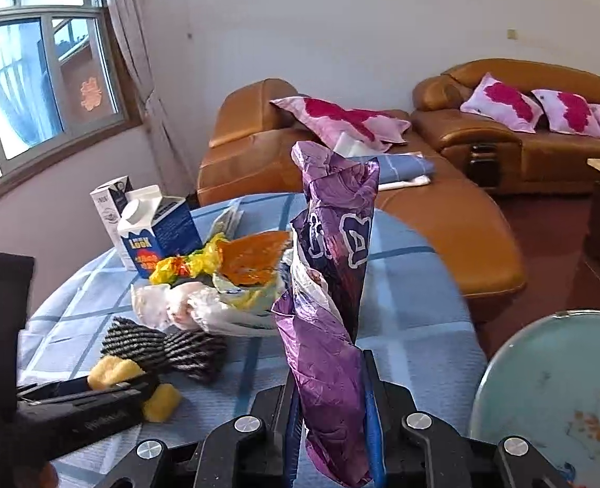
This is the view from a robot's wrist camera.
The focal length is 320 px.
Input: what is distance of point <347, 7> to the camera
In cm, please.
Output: 196.0 centimetres
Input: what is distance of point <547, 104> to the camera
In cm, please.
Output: 158.0 centimetres
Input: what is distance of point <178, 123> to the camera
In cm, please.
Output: 247.7 centimetres
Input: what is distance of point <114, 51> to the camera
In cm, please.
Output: 182.1 centimetres
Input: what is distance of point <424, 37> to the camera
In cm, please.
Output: 198.7 centimetres
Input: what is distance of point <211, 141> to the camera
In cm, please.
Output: 131.7 centimetres
